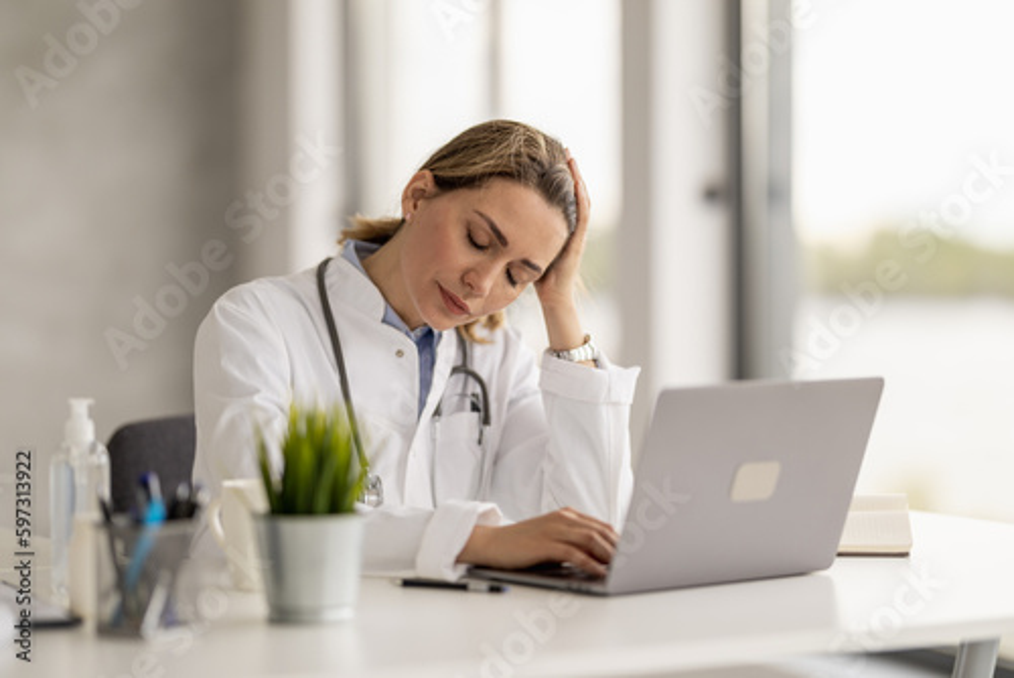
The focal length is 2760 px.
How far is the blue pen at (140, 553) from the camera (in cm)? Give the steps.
Edge pixels: (153, 472), (125, 616)
Physical size parallel to the image plane: about 12.6 cm
Size in the image = sqrt((153 - 125)^2 + (616 - 472)^2) = 147 px
Distance = focal length * physical size / size in the image = 2760 * 12.6 / 147 = 236.6 cm
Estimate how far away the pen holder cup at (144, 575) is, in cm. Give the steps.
Edge pixels: (131, 523), (131, 637)
Physical size parallel to the image plane: about 9.8 cm
Size in the image = 637 - 523 = 114 px
Distance = focal length * physical size / size in the image = 2760 * 9.8 / 114 = 237.3 cm
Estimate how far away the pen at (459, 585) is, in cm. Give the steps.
Edge pixels: (399, 582), (506, 588)
Physical size parallel to the image plane: about 10.3 cm
Size in the image = sqrt((506 - 399)^2 + (588 - 582)^2) = 107 px
Distance = focal length * physical size / size in the image = 2760 * 10.3 / 107 = 265.7 cm
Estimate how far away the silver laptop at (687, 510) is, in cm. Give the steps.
Edge pixels: (467, 573), (842, 534)
Physical size parallel to the image plane: about 36.0 cm
Size in the image = sqrt((842 - 467)^2 + (573 - 534)^2) = 377 px
Distance = focal length * physical size / size in the image = 2760 * 36.0 / 377 = 263.6 cm
